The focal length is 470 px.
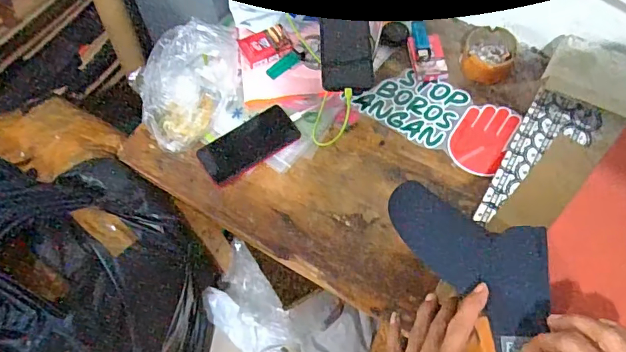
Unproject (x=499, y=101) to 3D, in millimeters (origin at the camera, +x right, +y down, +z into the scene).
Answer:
(306, -122, 765)

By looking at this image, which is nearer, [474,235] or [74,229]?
[474,235]

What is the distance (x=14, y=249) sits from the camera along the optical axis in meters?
0.615

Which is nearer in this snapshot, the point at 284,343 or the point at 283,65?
the point at 283,65

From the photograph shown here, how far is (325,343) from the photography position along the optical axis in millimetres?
1250

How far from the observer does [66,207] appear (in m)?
0.678

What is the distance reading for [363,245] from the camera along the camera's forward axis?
2.122 feet

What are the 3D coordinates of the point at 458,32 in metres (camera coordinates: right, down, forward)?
(0.258, -0.254, 0.828)

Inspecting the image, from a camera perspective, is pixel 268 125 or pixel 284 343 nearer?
pixel 268 125

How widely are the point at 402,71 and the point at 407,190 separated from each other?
1.121 ft

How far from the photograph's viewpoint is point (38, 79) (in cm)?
112.4

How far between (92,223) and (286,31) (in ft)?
1.487

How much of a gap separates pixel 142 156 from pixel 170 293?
0.233 m

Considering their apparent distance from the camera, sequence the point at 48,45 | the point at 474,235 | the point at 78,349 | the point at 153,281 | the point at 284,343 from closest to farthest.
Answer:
the point at 474,235
the point at 78,349
the point at 153,281
the point at 48,45
the point at 284,343

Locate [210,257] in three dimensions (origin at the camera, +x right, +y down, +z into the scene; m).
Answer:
(-0.250, 0.196, 1.135)

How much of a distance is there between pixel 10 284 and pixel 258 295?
66.5cm

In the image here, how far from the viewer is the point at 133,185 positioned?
73.9 centimetres

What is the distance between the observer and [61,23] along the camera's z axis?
1130 mm

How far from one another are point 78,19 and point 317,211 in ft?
2.891

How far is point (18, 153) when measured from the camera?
2.436 feet

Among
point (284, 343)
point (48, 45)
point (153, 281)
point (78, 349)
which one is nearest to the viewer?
point (78, 349)

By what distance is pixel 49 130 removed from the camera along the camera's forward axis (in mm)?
804

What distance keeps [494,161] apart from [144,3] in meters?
0.835
